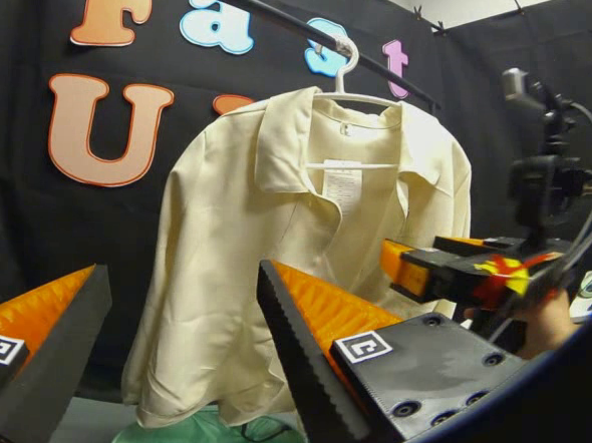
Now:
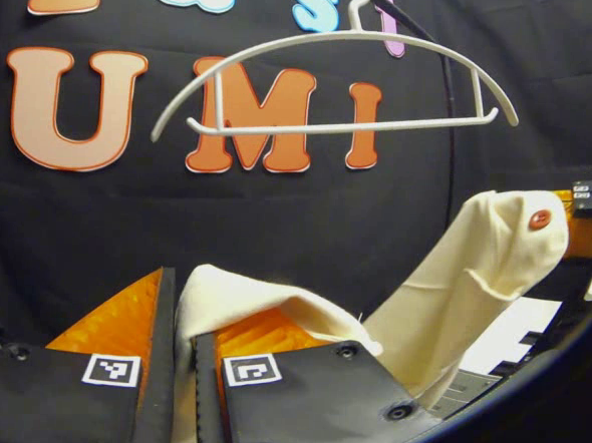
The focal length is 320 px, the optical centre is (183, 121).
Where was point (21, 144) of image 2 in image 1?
[56, 159]
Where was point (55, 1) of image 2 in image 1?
[95, 33]
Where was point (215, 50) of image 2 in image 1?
[233, 89]
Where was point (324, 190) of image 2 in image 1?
hidden
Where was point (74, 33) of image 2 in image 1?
[110, 64]
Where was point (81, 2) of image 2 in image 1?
[118, 36]
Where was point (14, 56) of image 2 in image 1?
[55, 81]
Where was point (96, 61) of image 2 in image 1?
[129, 92]
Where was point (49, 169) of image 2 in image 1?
[79, 183]
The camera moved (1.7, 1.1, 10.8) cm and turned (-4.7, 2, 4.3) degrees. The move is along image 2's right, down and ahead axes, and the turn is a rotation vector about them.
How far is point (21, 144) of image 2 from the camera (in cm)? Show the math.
Match in image 1: (56, 159)
Lens distortion: too large to triangulate
Depth by eye ≈ 65.9 cm
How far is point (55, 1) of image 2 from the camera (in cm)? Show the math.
Match in image 1: (95, 33)
Lens distortion: too large to triangulate
Depth by eye ≈ 69.1 cm
